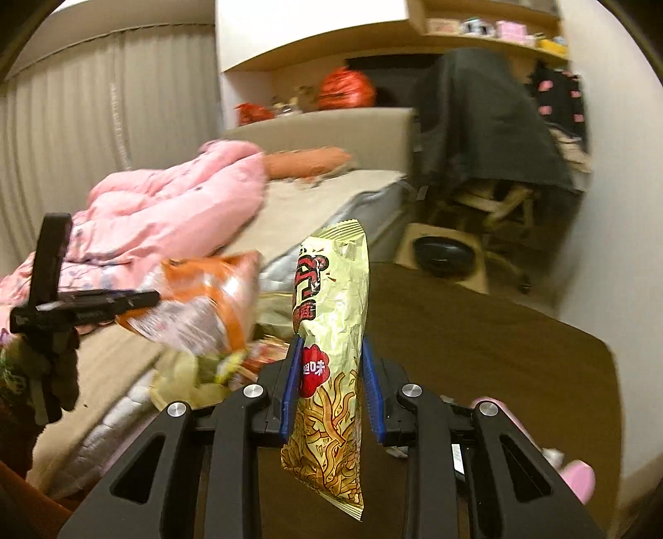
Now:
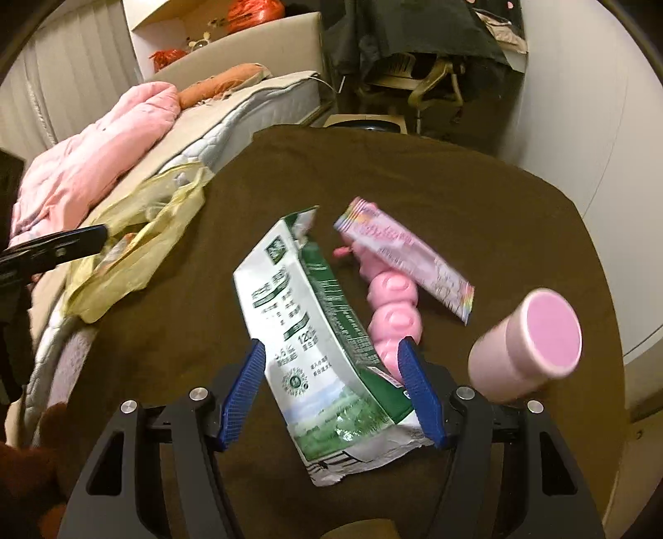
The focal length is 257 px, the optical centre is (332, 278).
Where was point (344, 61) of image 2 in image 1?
[434, 171]
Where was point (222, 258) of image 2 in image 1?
hidden
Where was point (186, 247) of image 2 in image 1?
hidden
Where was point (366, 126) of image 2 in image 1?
[447, 246]
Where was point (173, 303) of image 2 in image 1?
hidden
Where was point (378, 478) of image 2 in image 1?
out of view
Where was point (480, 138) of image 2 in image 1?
[535, 251]
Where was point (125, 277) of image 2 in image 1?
hidden
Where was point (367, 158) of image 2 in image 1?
[479, 330]
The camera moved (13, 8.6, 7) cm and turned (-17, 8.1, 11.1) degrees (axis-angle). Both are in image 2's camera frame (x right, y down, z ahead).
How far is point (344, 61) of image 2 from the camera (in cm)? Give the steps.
Same point in image 1: (434, 171)
Lens distortion: too large to triangulate
Estimated depth ~ 71.0 cm
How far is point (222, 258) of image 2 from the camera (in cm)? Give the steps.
Same point in image 1: hidden, so can't triangulate
Estimated depth ~ 21.4 cm
